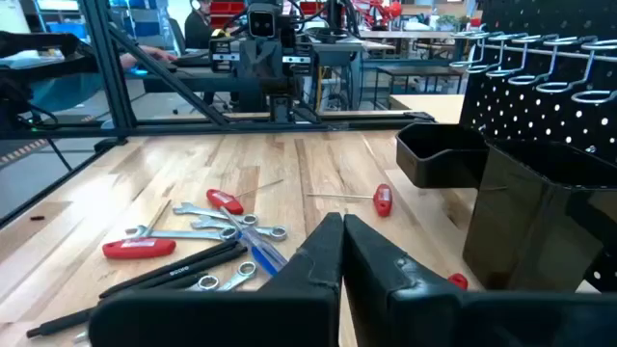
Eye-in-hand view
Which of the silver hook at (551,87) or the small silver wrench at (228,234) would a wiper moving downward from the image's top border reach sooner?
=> the silver hook
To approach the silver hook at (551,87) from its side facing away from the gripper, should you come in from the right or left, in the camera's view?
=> right
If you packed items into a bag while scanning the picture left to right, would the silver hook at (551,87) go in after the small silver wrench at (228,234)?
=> yes
